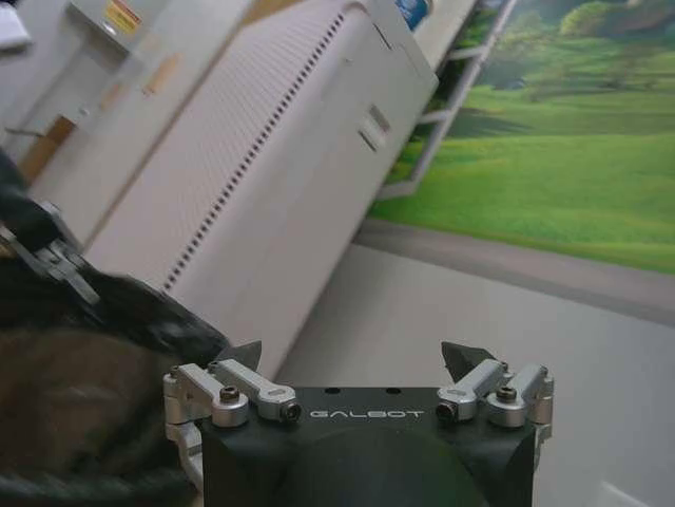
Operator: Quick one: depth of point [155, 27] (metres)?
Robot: 2.220 m
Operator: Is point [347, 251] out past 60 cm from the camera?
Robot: Yes
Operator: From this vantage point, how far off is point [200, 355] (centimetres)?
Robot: 35.1 cm
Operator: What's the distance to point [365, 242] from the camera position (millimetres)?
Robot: 1142 mm
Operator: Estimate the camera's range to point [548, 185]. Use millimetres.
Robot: 878 mm
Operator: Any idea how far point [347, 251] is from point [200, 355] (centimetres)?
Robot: 82.7 cm
